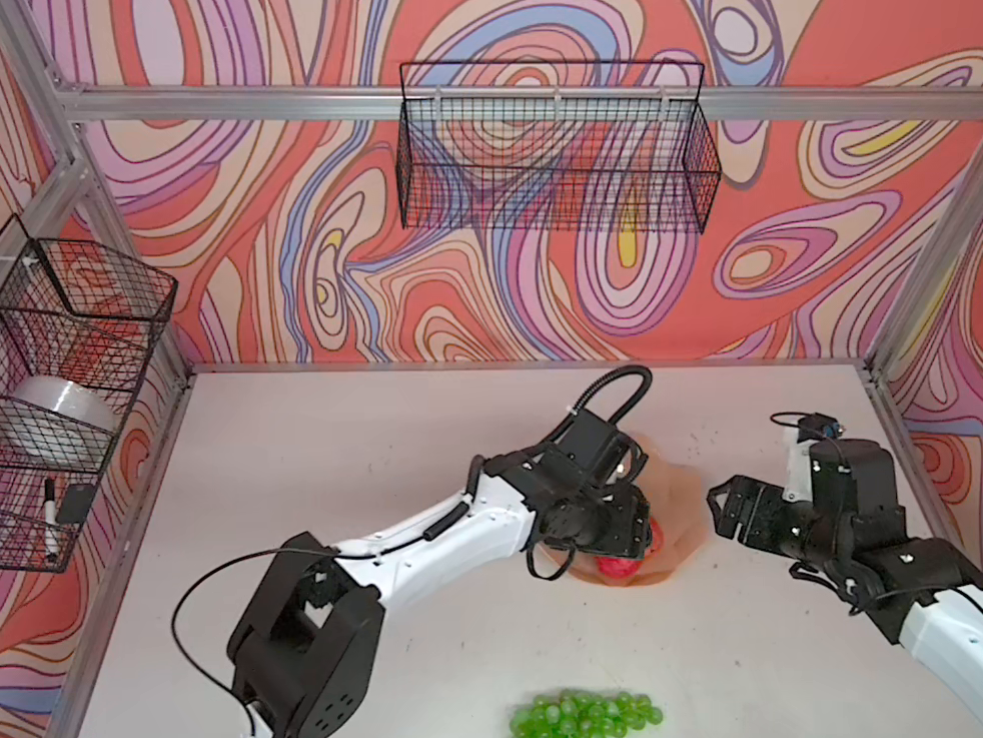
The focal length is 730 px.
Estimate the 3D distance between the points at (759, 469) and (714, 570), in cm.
20.4
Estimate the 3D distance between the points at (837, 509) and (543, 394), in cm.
28.3
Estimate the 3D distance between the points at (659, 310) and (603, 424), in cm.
56.5
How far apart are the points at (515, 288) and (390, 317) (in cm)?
21.0
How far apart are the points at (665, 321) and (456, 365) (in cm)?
36.1
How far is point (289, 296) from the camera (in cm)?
117.1
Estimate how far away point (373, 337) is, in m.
1.24
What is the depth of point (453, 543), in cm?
57.5
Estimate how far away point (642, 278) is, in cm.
116.5
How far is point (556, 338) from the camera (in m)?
1.25
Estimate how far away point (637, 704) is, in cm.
85.8
